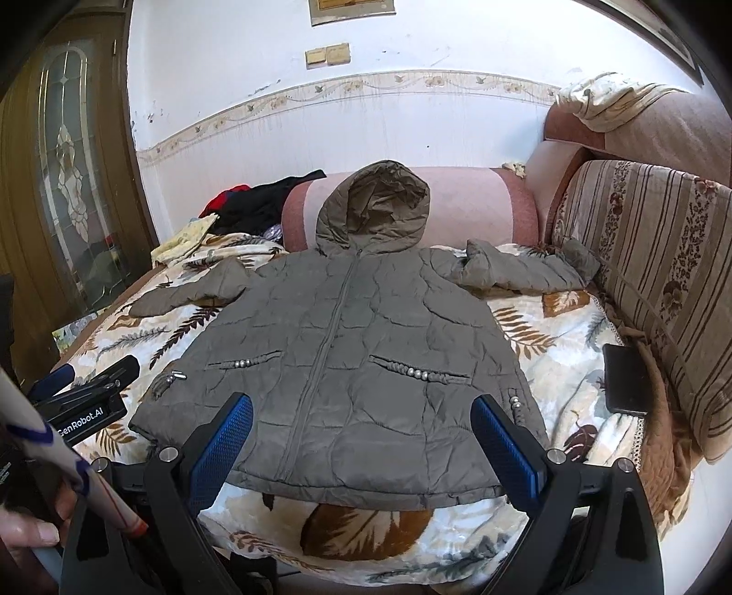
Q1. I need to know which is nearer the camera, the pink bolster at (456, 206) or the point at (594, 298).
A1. The point at (594, 298).

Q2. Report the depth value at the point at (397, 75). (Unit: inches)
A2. 28.8 in.

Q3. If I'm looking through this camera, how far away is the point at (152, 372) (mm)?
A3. 418 mm.

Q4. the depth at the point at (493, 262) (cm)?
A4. 49.5 cm.

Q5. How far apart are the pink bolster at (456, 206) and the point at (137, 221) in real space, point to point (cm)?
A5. 145.2 cm.

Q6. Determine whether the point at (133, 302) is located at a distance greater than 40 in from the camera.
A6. No.

